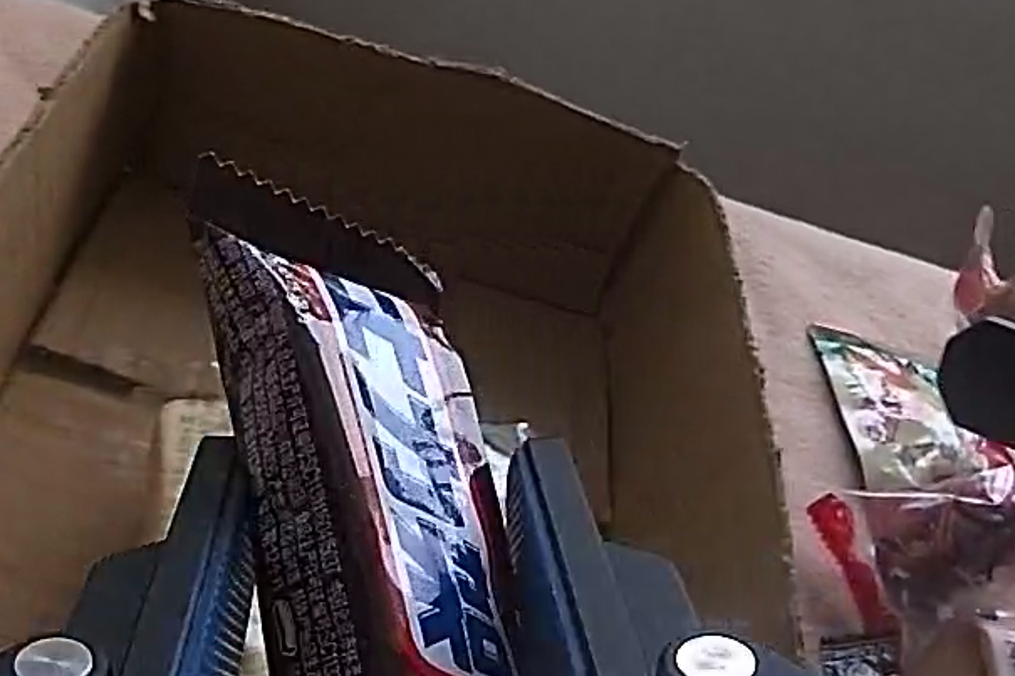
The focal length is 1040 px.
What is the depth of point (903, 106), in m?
0.812
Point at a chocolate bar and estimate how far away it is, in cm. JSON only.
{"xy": [379, 527], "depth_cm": 9.8}
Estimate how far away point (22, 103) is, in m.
0.314
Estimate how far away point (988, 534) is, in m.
0.245
